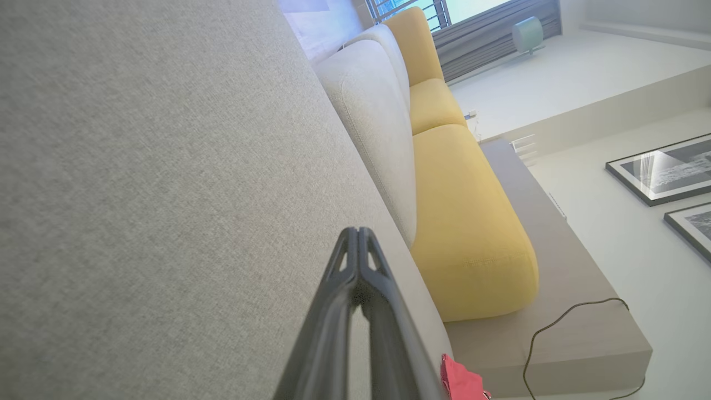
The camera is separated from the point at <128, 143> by 5.2 inches.
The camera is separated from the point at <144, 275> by 5.0 inches.
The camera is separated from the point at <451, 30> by 121.0 inches.
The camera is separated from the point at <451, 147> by 55.2 inches.
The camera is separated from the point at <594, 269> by 35.4 inches.
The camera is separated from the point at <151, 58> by 6.2 inches.
